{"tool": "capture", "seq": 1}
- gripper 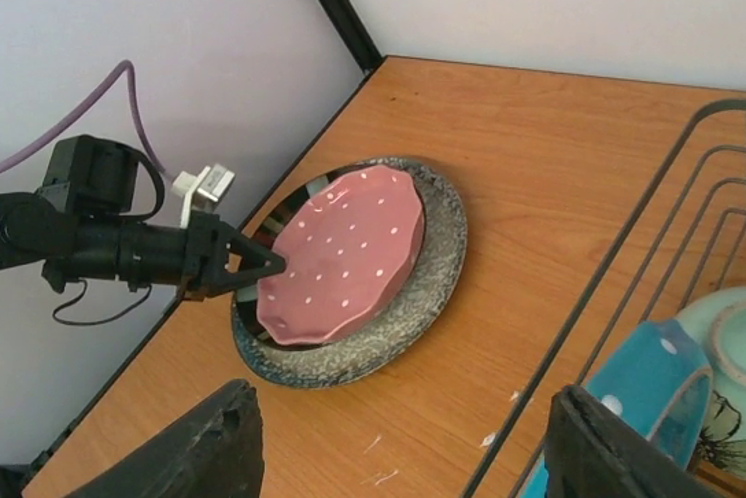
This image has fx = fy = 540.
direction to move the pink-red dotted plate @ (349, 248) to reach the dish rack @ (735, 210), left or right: right
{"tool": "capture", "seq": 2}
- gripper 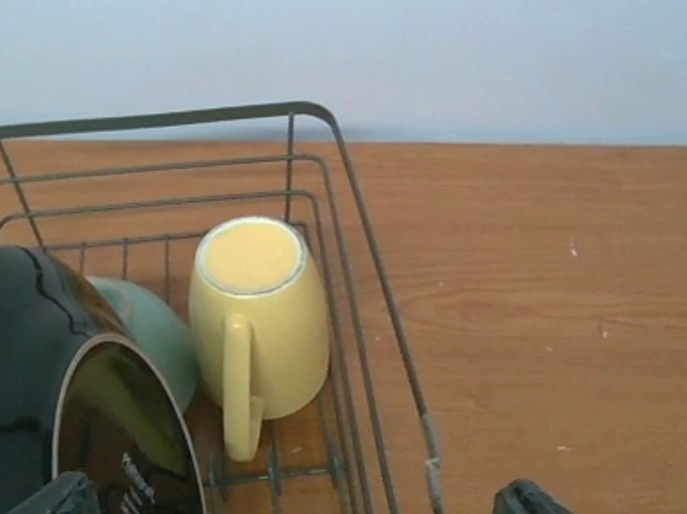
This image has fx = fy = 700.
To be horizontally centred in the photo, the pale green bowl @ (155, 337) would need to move right.
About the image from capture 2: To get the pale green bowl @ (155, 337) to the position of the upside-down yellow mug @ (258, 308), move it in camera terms 2.4 inches right, 0.8 inches up and 1.9 inches back.
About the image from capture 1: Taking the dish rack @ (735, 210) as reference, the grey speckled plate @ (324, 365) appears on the left side in the photo.
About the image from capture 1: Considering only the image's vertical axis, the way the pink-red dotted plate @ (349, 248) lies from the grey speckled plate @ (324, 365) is up.
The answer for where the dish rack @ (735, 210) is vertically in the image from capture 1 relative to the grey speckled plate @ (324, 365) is up.
